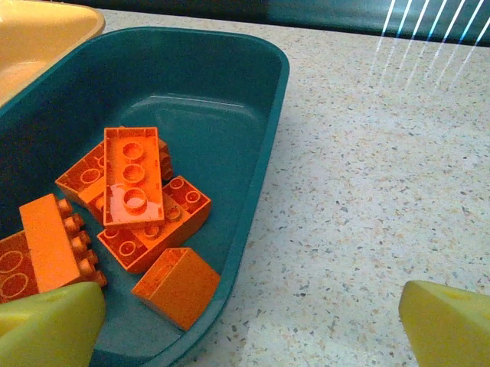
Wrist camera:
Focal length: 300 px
> Relative to the fingertips, is the light orange tray near <38, 30> or the dark teal tray near <260, 176> nearer?
a: the dark teal tray
b: the light orange tray
a
